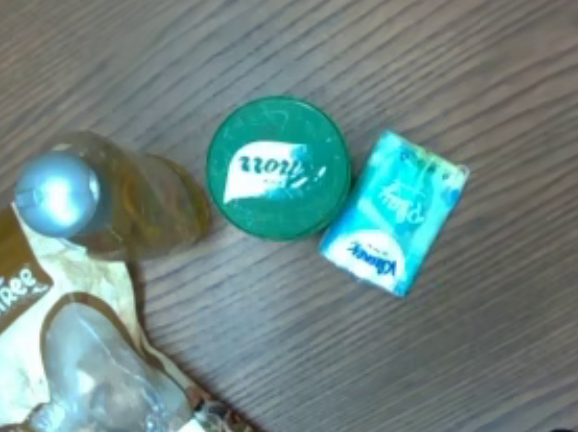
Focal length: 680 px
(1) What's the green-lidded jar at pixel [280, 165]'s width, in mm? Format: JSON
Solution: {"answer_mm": 63}
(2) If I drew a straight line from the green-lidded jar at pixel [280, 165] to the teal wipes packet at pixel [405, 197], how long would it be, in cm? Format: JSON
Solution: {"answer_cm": 8.7}
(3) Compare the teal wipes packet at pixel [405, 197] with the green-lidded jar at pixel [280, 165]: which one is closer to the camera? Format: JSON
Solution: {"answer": "green-lidded jar"}
